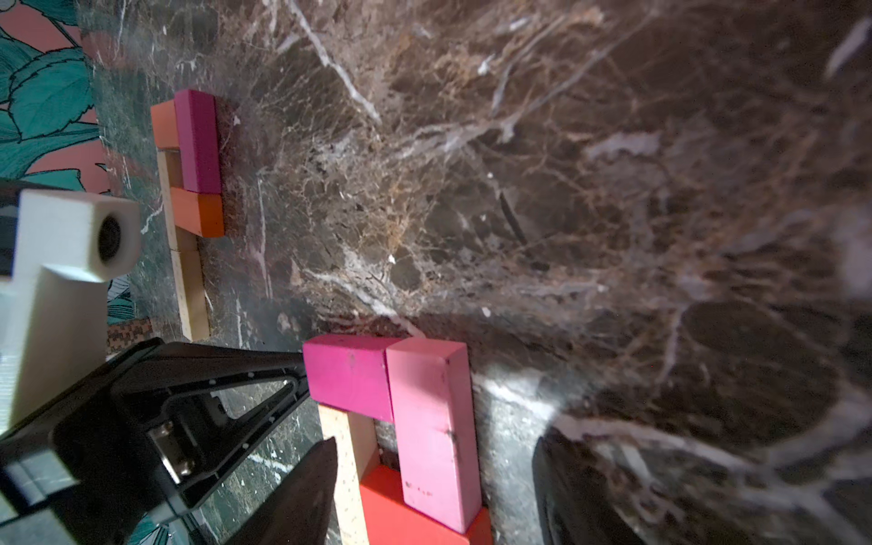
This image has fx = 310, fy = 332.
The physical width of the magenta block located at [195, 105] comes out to 27 millimetres.
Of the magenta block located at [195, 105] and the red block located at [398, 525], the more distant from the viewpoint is the magenta block.
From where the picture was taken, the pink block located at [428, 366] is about 105 millimetres away.
